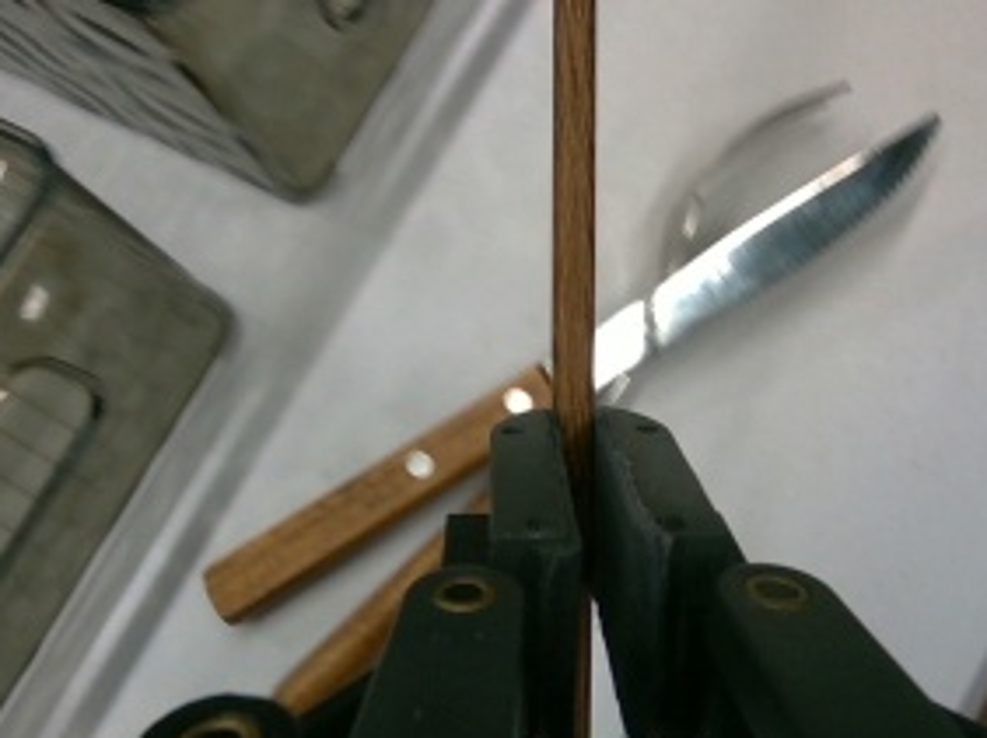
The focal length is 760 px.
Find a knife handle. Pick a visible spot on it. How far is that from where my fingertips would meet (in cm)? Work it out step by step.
Where the fingertips would meet: pixel (575, 470), depth ≈ 11.4 cm
Knife handle: pixel (316, 536), depth ≈ 18.0 cm
Forward = object depth - fingertip depth = 18.0 - 11.4 = 6.6 cm
Right of the fingertips ≈ -5.6 cm
Down from the fingertips ≈ 2.0 cm
Distance = √(forward² + right² + down²) = √(6.6² + (-5.6)² + 2.0²) = 8.9 cm
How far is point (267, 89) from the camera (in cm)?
17.3
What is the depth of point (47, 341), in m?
0.149
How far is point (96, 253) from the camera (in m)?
0.151
